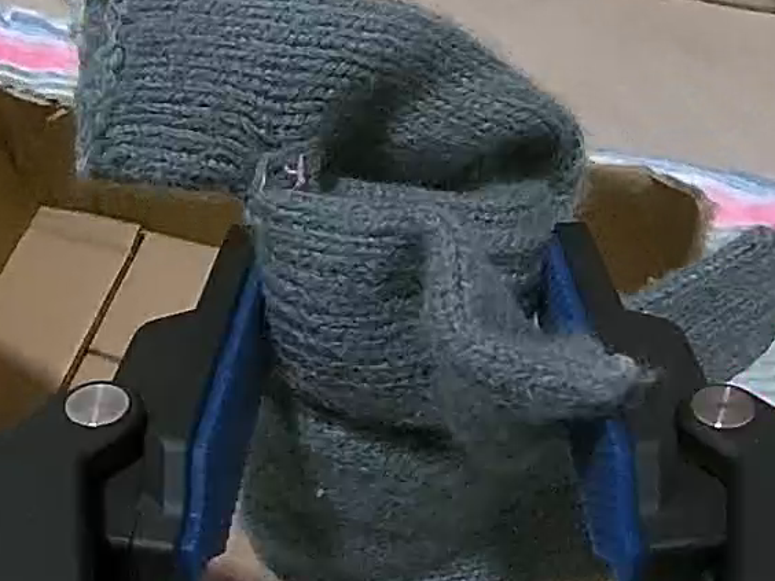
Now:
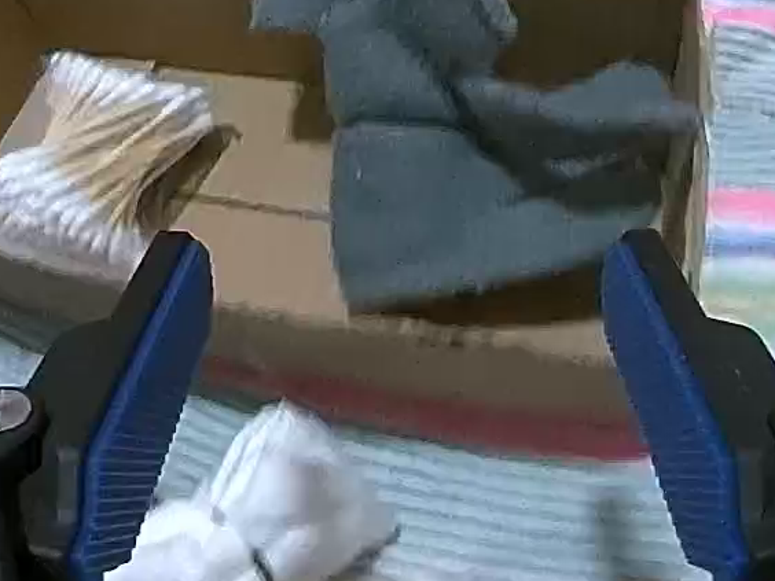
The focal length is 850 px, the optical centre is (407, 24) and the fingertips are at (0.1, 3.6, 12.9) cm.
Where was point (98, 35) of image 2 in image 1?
[86, 190]
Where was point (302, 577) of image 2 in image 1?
out of view
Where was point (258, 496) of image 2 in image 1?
out of view
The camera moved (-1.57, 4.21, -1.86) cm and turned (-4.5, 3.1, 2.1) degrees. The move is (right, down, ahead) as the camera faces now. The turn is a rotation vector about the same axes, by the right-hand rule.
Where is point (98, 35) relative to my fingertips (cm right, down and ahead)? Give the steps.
Match in image 1: (86, 190)
Lens distortion: too large to triangulate
Estimated depth ~ 32.0 cm
Right of the camera ~ -12.2 cm
Down from the camera ~ 0.4 cm
Offset = (right, down, depth) - fingertips = (-12.2, 0.4, 32.0) - (0.1, 3.6, 12.9) = (-12.3, -3.2, 19.1) cm
Between the fingers? no
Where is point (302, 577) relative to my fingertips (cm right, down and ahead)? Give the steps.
Match in image 1: out of view, so can't triangulate
Estimated depth ~ 16.9 cm
Right of the camera ~ -2.5 cm
Down from the camera ~ 13.1 cm
Offset = (right, down, depth) - fingertips = (-2.5, 13.1, 16.9) - (0.1, 3.6, 12.9) = (-2.6, 9.5, 4.0) cm
Between the fingers? no
